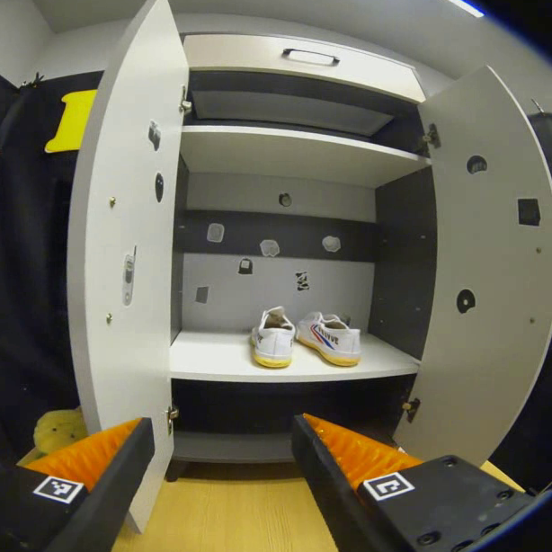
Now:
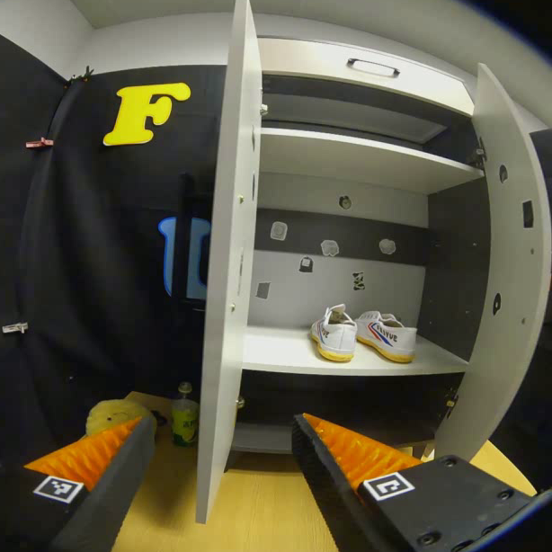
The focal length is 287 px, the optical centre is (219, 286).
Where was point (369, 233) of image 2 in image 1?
[311, 230]
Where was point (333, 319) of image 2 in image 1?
[270, 323]
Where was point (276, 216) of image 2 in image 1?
[212, 217]
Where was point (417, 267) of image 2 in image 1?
[365, 264]
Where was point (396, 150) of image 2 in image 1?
[337, 142]
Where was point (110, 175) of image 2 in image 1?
[50, 182]
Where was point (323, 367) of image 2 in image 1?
[259, 374]
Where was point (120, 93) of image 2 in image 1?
[65, 98]
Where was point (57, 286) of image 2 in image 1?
[2, 297]
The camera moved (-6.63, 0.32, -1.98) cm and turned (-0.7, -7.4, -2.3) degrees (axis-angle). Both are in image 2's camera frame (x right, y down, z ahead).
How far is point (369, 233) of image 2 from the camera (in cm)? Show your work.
Same point in image 1: (311, 230)
Lens distortion: too large to triangulate
Depth by eye: about 64.2 cm
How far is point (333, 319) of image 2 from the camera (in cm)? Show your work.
Same point in image 1: (270, 323)
Lens distortion: too large to triangulate
Depth by eye: about 55.4 cm
